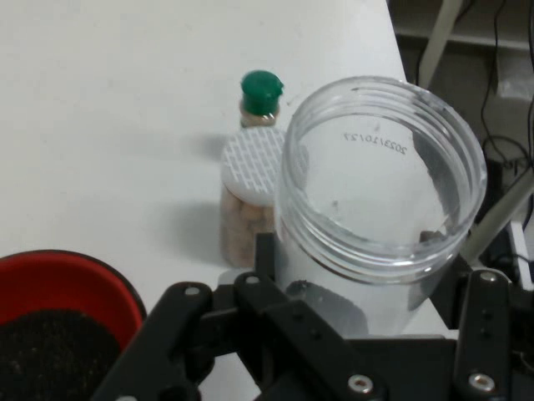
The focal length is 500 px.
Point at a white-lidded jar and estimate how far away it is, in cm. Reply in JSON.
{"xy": [253, 152], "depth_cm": 37.1}
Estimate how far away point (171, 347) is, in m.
0.113
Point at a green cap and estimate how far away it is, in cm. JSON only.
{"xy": [262, 87], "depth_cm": 43.8}
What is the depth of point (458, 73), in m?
1.510
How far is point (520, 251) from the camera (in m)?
1.103
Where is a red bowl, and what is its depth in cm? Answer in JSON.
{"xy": [39, 280], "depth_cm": 38.0}
